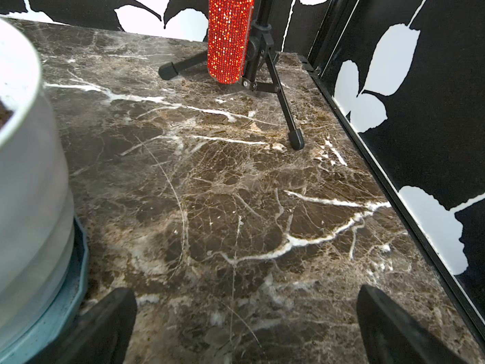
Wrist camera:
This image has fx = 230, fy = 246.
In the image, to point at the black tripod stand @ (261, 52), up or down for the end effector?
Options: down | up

up

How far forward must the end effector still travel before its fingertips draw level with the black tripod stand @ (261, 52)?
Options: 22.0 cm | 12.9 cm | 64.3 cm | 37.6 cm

22.0 cm

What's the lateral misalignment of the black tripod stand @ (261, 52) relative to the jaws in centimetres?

right by 1.8 cm

